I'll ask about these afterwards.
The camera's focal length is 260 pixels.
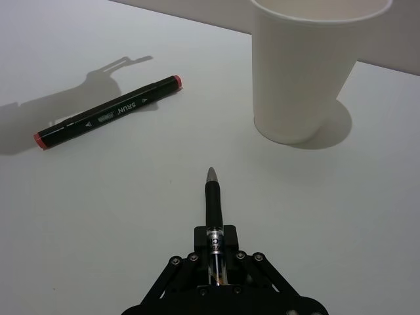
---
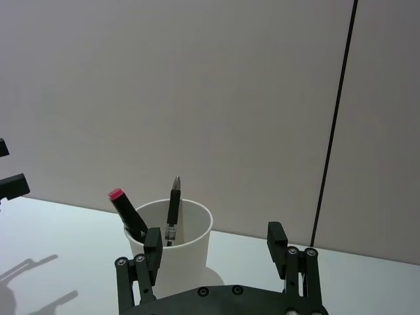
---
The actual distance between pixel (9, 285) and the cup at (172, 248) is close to 25.1 cm.
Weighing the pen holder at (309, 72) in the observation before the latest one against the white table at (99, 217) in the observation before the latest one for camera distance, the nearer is the pen holder.
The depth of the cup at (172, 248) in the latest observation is 23.2 cm.
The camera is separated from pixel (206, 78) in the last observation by 35.0 cm.
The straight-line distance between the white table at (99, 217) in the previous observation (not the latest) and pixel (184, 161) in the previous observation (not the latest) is 8.5 cm.
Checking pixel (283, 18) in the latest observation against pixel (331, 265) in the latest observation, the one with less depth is pixel (283, 18) in the latest observation.
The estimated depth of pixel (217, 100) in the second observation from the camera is 35.8 cm.
